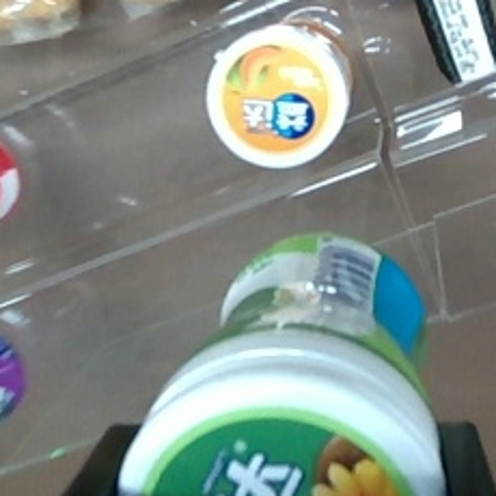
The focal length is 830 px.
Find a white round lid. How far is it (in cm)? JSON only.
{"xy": [281, 80], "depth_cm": 32.3}
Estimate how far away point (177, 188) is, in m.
0.512
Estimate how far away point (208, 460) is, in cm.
13.0
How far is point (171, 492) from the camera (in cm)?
13.1
